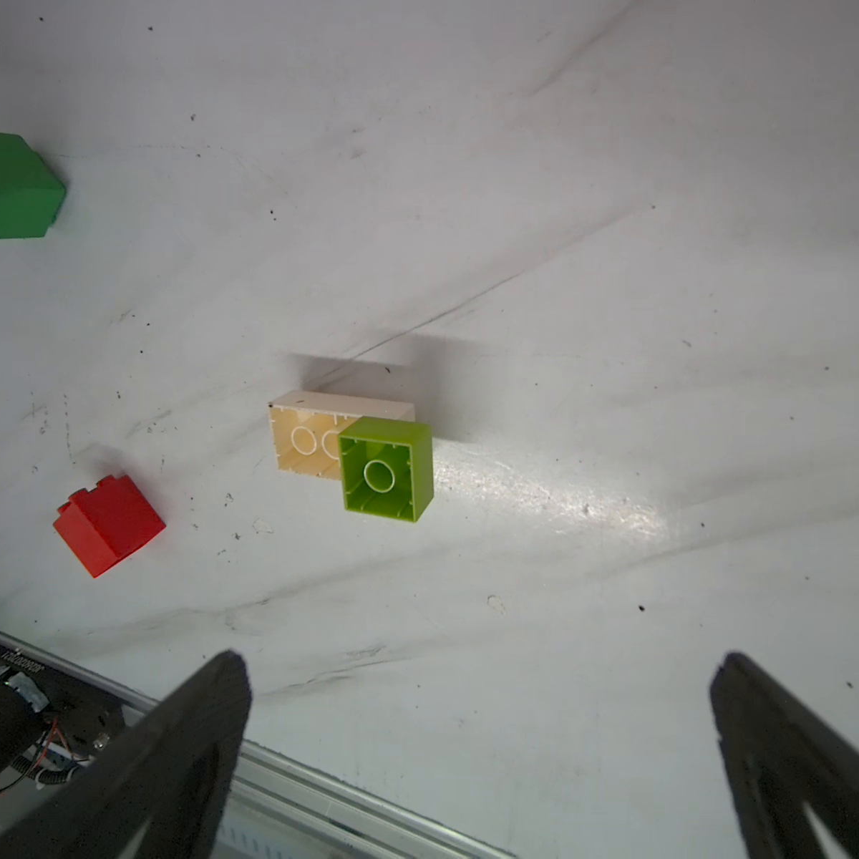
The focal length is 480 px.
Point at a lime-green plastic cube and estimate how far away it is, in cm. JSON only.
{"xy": [386, 449], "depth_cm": 19.1}
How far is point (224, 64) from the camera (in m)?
0.194
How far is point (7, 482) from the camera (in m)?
0.332
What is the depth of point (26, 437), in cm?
30.9
